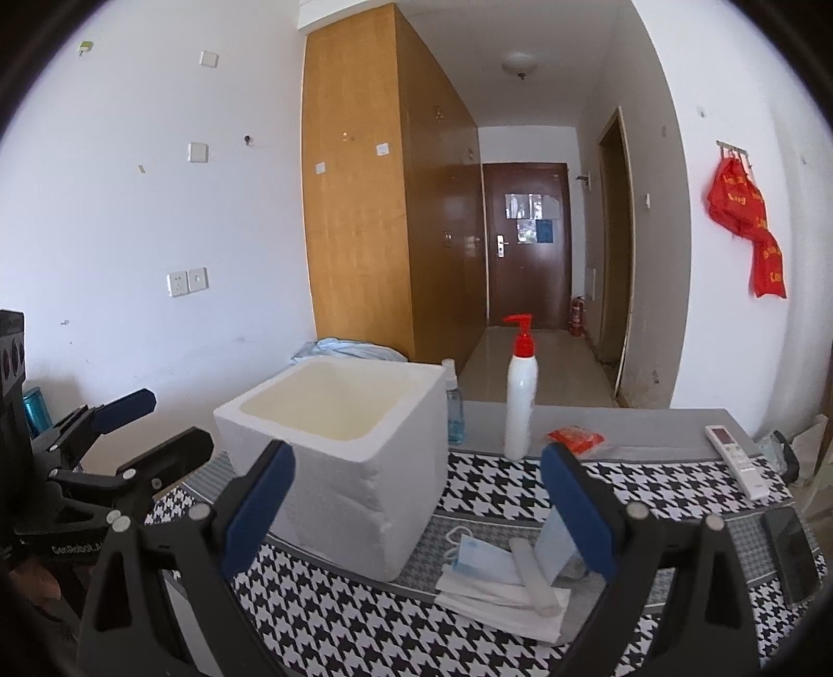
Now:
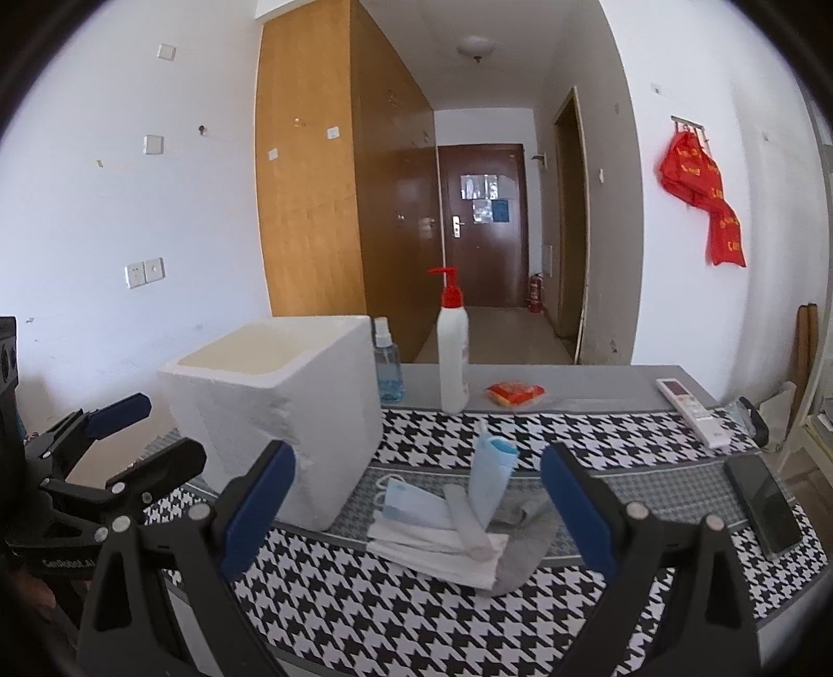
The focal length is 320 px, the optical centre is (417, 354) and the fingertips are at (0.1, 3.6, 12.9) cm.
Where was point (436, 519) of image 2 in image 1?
[504, 575]
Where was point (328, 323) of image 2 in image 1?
[403, 374]
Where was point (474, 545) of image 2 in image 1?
[546, 604]
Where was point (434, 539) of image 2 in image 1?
[502, 594]
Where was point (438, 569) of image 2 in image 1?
[505, 623]
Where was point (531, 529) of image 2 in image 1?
[592, 584]
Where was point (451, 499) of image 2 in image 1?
[518, 554]
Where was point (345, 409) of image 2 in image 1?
[420, 467]
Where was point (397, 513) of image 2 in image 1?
[468, 570]
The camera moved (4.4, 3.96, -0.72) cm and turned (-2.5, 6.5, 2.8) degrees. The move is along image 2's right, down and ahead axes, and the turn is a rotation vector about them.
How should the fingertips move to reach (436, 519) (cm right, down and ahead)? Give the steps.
Same point in image 1: (504, 575)
Lens distortion: too large to triangulate
Depth: about 24.8 cm
Right of the camera: about 1.6 cm
Down from the camera: about 14.2 cm
From the fingertips = (right, down, depth) - fingertips = (1.6, 14.2, 24.8) - (0.1, 3.6, 12.9) = (1.5, 10.6, 11.9) cm
Between the fingers? no
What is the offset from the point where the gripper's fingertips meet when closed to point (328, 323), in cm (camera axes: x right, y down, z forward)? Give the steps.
Same point in image 1: (403, 374)
Lens distortion: small
Without the rotation = (403, 374) rotated by (2.5, -6.5, -2.8) degrees = (367, 362)
Disparity in x = 367 - 328 = 39 px
Pixels from centre = 367 - 417 = -50 px
Depth = (focal length * move right - pixels from centre * move ahead) / disparity = (320 * 4.4 - (-50) * (-0.72)) / 39 = (1408 - 36) / 39 = 1372 / 39 = 35.2 cm
Right of the camera: about -10.0 cm
Down from the camera: about -3.5 cm
From the fingertips = (right, down, depth) - fingertips = (-10.0, -3.5, 35.2) - (0.1, 3.6, 12.9) = (-10.1, -7.1, 22.3) cm
Between the fingers? no
